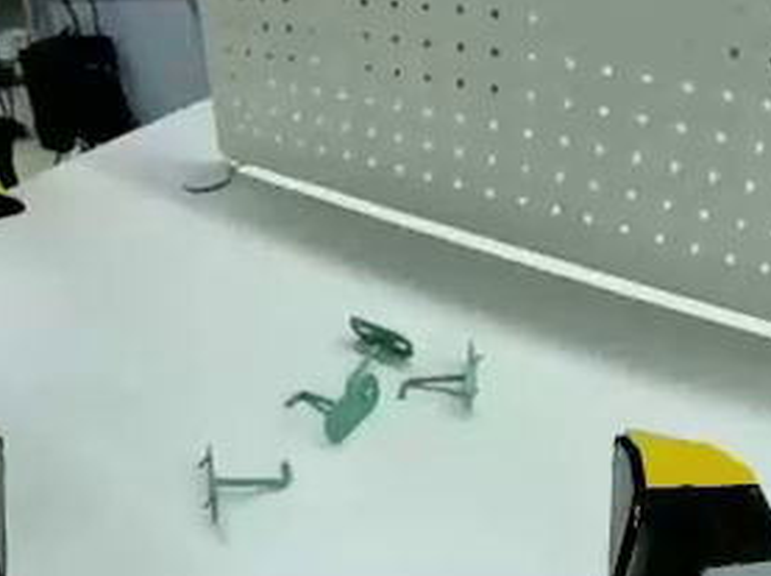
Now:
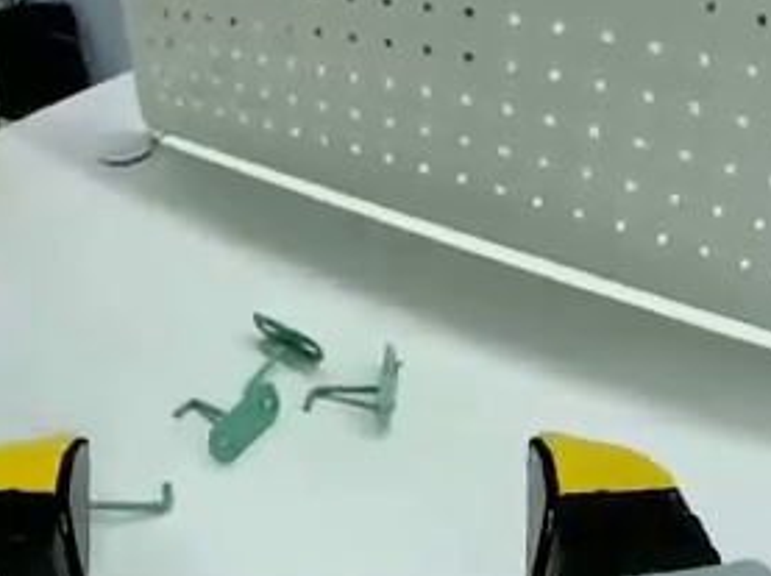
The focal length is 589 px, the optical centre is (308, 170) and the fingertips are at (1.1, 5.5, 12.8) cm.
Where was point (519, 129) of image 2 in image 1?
[572, 157]
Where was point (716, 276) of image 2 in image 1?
[740, 280]
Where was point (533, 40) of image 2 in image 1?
[579, 80]
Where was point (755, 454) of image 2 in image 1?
out of view
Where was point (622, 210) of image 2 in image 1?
[660, 225]
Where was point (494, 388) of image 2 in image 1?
[560, 378]
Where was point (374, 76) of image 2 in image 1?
[443, 111]
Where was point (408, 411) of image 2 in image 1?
[488, 397]
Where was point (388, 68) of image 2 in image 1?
[451, 104]
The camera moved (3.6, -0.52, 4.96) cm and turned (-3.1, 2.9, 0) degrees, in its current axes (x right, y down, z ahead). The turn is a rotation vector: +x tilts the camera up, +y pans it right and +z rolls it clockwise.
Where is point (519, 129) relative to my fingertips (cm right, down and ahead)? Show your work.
In image 1: (572, 157)
Lens distortion: too large to triangulate
Depth: about 31.1 cm
Right of the camera: about 11.7 cm
Down from the camera: about -2.3 cm
Offset = (right, down, depth) - fingertips = (11.7, -2.3, 31.1) - (1.1, 5.5, 12.8) = (10.6, -7.8, 18.3) cm
Is that point where the fingertips would close? no
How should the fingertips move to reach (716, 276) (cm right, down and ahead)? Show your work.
In image 1: (740, 280)
Lens distortion: too large to triangulate
Depth: about 26.5 cm
Right of the camera: about 22.6 cm
Down from the camera: about 5.9 cm
Offset = (right, down, depth) - fingertips = (22.6, 5.9, 26.5) - (1.1, 5.5, 12.8) = (21.5, 0.4, 13.7) cm
Is that point where the fingertips would close? no
